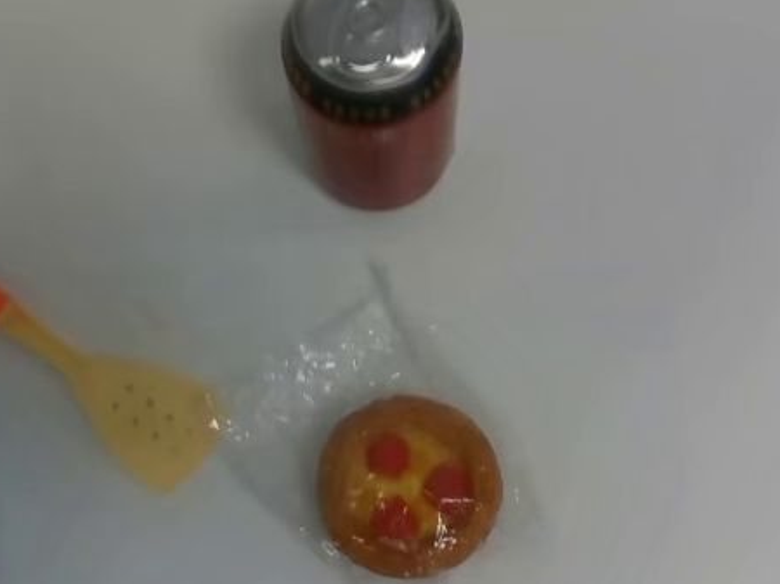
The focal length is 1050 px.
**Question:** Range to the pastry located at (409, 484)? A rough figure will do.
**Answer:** Approximately 411 millimetres.

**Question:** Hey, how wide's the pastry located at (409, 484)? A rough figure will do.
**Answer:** Approximately 71 millimetres.

